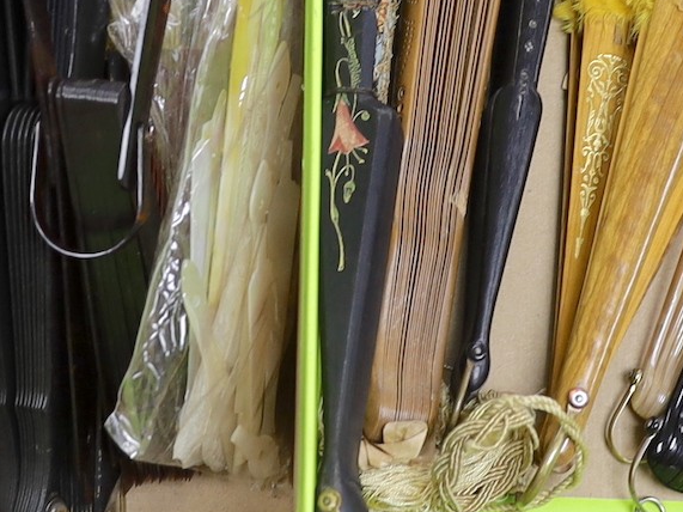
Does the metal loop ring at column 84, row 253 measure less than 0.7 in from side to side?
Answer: no
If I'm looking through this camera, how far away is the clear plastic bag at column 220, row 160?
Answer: That's 25.9 in.
